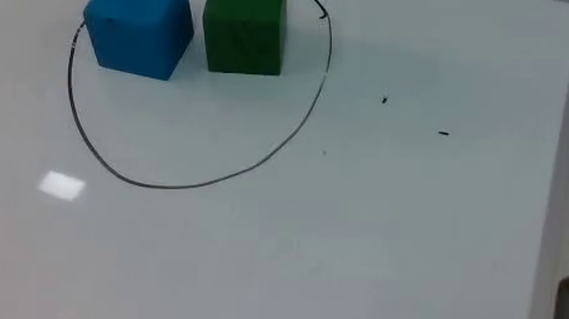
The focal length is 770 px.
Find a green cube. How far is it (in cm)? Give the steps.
Location: (246, 22)
Edges: (203, 20), (285, 24)
Apparent span = sqrt((285 - 203)**2 + (24 - 20)**2) = 82 px
Physical span ~ 5.1 cm
Depth = focal length * physical span / apparent span = 770 * 5.1 / 82 = 47.9 cm
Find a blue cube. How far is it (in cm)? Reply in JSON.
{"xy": [139, 24], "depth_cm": 47.5}
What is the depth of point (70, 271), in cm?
41.6
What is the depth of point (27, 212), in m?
0.440
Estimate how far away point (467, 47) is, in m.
0.538
